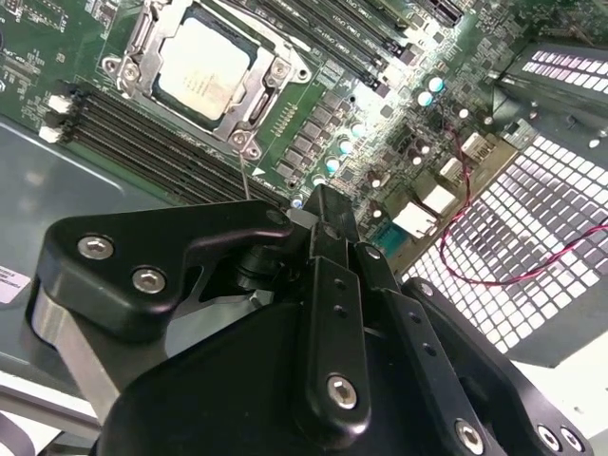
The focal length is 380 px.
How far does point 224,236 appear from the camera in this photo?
9.4 cm

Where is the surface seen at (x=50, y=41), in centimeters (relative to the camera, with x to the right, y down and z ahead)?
(-14.2, -10.4, 20.9)

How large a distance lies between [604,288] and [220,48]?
205mm

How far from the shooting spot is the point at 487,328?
0.544ft

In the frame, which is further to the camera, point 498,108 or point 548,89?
point 498,108

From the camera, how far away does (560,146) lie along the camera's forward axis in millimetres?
180

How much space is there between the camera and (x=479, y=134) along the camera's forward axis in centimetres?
22.0

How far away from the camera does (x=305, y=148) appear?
0.233 metres

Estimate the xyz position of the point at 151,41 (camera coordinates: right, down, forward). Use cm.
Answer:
(-8.2, -10.1, 20.3)

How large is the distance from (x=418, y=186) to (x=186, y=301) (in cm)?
18.4

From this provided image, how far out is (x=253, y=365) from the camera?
6.9cm

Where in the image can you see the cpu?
(203, 68)

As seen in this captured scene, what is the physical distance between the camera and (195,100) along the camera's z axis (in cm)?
21.7

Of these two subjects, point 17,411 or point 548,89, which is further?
point 548,89

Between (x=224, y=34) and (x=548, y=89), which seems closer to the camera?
(x=548, y=89)

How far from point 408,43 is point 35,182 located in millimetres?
226

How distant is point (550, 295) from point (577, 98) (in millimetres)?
85

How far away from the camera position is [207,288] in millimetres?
103
